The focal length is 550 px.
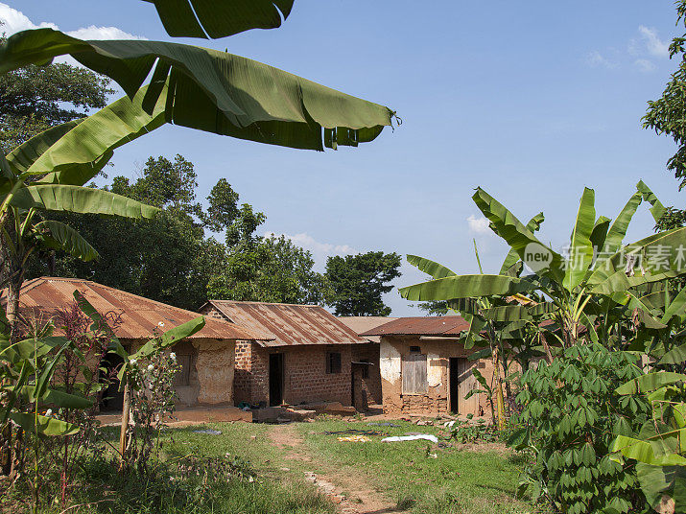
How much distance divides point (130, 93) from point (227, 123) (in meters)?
0.76

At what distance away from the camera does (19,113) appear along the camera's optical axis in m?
21.2

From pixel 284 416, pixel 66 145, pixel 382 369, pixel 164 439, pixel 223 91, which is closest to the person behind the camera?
pixel 223 91

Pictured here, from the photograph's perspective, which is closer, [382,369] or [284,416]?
[284,416]

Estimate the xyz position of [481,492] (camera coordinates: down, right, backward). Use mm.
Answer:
(3059, 1795, -7128)

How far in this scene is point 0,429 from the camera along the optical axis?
5.12m

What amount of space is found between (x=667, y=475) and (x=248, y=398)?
45.5 ft

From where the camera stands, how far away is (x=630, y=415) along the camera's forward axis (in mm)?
5425

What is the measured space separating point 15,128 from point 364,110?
61.7 feet

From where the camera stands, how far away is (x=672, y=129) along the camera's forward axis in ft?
32.5

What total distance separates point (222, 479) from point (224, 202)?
2928 centimetres

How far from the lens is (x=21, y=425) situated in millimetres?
4608

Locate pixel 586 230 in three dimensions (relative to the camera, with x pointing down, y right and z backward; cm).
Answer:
(-34, 312, -700)

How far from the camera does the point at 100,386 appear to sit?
226 inches

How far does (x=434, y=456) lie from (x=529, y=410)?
4.69 meters

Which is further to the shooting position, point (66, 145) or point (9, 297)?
point (9, 297)

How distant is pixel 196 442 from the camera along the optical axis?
9988 mm

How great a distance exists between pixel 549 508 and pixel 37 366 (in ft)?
17.4

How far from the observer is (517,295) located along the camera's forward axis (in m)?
9.09

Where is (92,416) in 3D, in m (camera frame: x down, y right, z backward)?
(1.59, -2.50, -5.55)

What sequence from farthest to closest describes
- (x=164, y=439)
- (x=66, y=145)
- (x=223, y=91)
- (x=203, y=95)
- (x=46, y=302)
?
(x=46, y=302) > (x=164, y=439) > (x=66, y=145) > (x=203, y=95) > (x=223, y=91)

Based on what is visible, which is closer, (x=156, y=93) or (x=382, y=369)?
(x=156, y=93)

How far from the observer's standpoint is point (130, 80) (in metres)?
3.13
